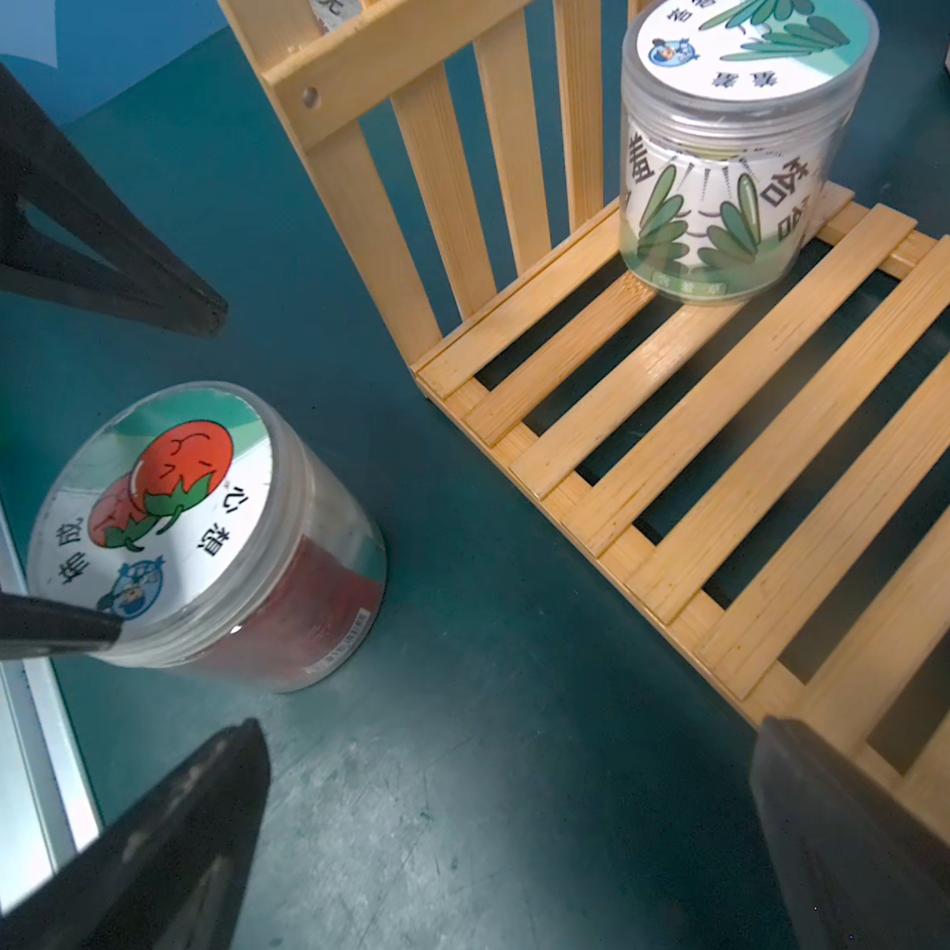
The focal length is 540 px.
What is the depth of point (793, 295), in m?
0.246
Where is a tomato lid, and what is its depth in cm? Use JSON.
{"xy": [146, 527], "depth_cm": 15.1}
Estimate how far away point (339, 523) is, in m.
0.188
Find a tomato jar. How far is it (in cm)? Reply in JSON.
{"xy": [200, 530], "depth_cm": 14.8}
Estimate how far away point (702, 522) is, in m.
0.206
